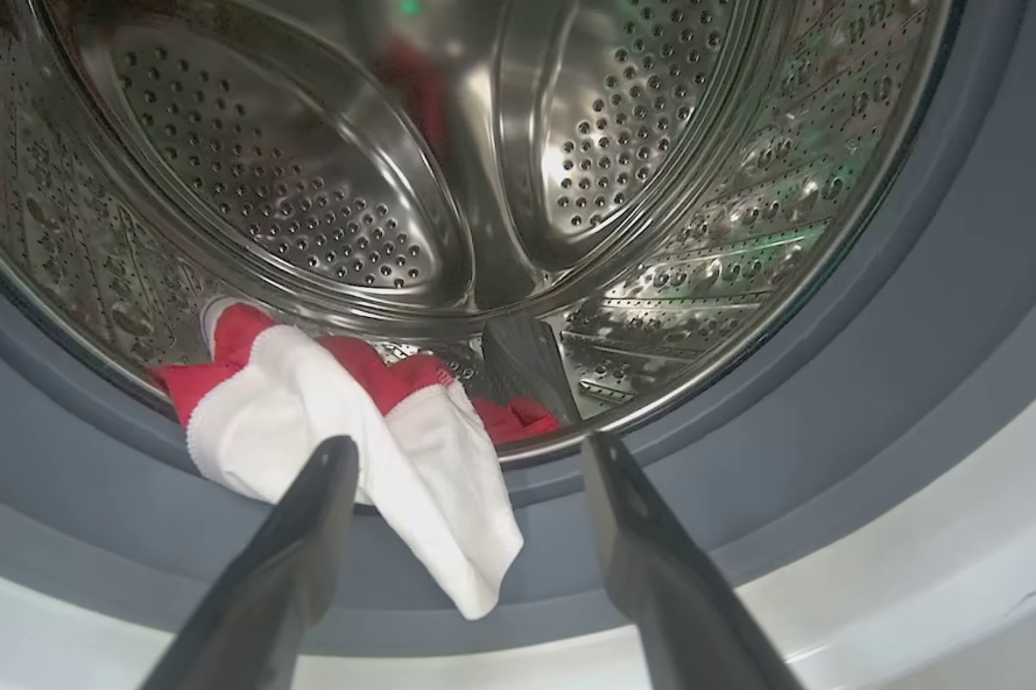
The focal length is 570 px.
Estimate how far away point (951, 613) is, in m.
0.20
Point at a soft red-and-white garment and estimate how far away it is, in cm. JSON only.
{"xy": [289, 389], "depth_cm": 19.9}
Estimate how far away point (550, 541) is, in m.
0.21
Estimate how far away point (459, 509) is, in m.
0.20
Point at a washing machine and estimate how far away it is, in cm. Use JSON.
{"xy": [808, 360], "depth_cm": 18.0}
